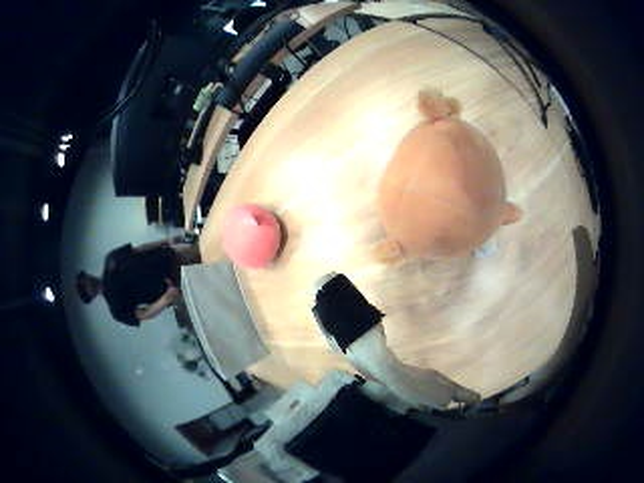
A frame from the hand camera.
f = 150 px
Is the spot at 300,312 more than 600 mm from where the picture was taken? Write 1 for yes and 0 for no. 0
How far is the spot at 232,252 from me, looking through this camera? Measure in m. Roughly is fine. 0.25 m
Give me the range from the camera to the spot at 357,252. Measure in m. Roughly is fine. 0.21 m
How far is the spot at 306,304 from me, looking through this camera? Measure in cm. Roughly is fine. 27 cm
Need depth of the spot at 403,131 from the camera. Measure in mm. 156 mm
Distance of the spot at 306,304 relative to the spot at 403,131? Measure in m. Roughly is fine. 0.32 m
